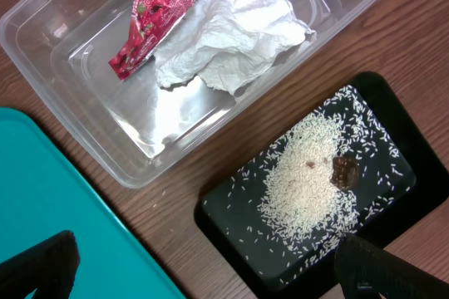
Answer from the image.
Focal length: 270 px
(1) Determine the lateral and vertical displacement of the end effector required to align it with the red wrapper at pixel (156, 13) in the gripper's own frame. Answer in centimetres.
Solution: Move 5.3 cm to the left and 8.3 cm up.
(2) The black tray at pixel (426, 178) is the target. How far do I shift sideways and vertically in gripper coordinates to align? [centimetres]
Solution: The sideways and vertical offset from the gripper's axis to the black tray at pixel (426, 178) is 28.4 cm to the right and 10.8 cm down.
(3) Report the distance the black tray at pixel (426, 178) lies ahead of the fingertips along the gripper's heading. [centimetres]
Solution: 22.7 cm.
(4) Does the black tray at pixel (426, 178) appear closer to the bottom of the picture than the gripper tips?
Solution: No.
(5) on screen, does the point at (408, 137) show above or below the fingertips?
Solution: In the image, the point at (408, 137) is above the fingertips.
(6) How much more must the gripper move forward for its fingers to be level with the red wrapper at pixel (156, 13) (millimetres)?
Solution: Looks like 246 mm.
